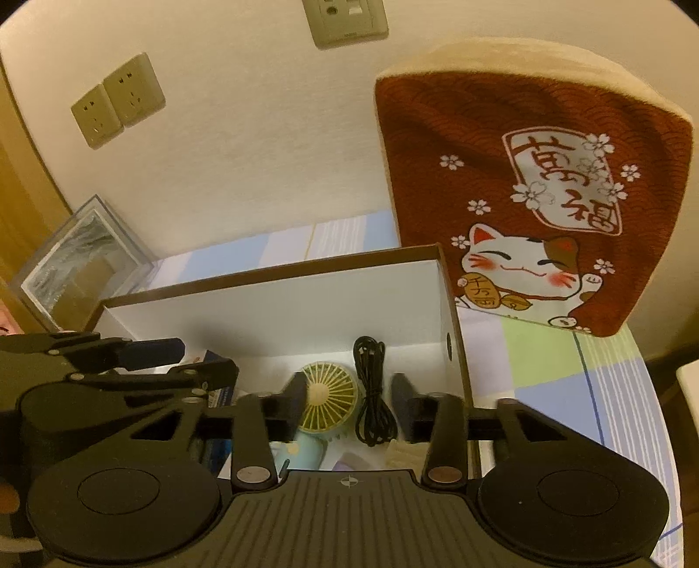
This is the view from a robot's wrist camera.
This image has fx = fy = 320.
If I'm looking through this camera, how far away is point (x=88, y=222)?
A) 0.093 m
B) 0.194 m
C) 0.405 m
D) 0.846 m
C
Is distance camera to point (x=140, y=203) smaller than 0.2 m?
A) No
B) Yes
A
From the camera's point of view, is point (x=265, y=133) more than 0.5 m away?
A) Yes
B) No
B
closer to camera: point (x=457, y=79) or point (x=555, y=332)?
A) point (x=457, y=79)
B) point (x=555, y=332)
A
How far back from the lens is point (x=380, y=430)?
A) 0.478 m
B) 0.246 m
B
